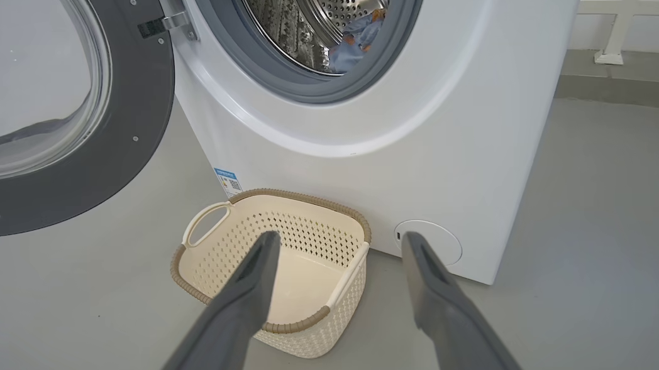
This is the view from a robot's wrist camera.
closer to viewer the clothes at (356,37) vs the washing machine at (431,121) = the washing machine
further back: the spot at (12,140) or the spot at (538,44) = the spot at (12,140)
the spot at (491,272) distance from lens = 439 mm
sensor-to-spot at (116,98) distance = 412 mm
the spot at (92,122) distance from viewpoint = 402 mm
